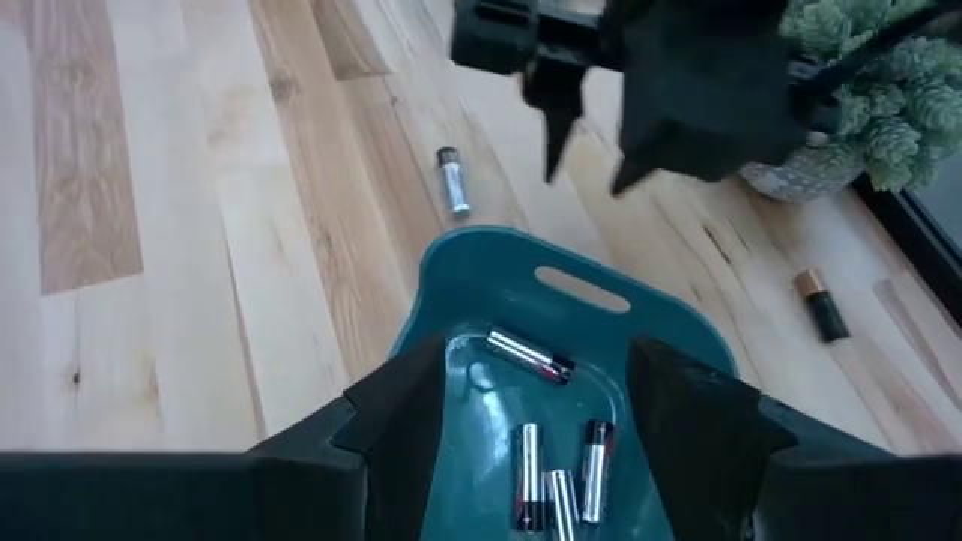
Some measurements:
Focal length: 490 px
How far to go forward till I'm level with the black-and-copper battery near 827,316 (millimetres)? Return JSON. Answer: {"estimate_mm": 191}
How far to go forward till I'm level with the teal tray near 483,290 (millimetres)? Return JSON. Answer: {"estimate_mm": 132}
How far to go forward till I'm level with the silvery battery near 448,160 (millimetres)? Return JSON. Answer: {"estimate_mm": 235}
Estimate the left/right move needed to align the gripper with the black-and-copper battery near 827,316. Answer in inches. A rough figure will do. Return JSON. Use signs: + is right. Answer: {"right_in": 8}
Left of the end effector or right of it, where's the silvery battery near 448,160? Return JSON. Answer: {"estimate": "left"}
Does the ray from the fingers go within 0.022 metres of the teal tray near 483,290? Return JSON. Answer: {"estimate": false}
